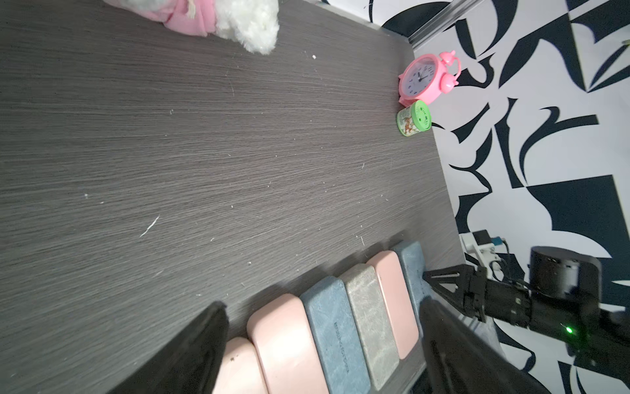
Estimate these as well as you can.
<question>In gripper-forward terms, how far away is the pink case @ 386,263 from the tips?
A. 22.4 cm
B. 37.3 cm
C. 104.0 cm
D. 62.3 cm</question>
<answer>A.</answer>
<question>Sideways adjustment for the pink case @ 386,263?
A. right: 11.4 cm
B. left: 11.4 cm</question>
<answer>A.</answer>
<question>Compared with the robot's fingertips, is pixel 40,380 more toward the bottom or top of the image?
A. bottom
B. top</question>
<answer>A.</answer>
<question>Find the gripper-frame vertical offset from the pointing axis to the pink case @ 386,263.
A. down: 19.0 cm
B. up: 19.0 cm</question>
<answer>A.</answer>
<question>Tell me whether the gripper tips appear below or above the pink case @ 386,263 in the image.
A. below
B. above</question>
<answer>A.</answer>
